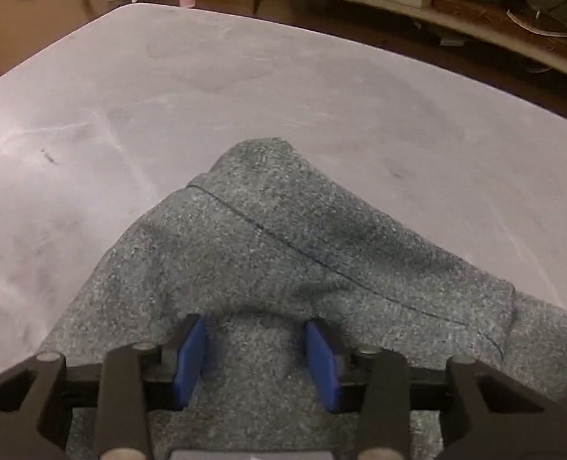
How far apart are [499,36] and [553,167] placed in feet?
3.459

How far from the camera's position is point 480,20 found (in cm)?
110.6

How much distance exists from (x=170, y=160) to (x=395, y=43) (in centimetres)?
133.6

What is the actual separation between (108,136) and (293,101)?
0.435 ft

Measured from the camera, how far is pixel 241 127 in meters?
0.283

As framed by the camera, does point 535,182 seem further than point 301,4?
No

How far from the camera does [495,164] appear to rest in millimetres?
265

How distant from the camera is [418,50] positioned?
4.360 ft

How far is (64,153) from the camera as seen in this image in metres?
0.272

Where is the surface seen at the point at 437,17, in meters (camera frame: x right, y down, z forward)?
(0.469, -0.632, 1.135)

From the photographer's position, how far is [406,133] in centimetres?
28.3

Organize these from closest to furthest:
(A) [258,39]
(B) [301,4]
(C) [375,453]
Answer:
1. (C) [375,453]
2. (A) [258,39]
3. (B) [301,4]

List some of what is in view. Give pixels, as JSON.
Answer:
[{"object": "grey garment", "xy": [308, 245]}]

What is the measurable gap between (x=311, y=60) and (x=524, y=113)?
0.596 ft

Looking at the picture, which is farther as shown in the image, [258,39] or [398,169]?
[258,39]

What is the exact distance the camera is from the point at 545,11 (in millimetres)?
1137

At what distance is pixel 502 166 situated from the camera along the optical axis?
264 millimetres

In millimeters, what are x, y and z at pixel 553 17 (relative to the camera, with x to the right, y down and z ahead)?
(900, -694, 1108)
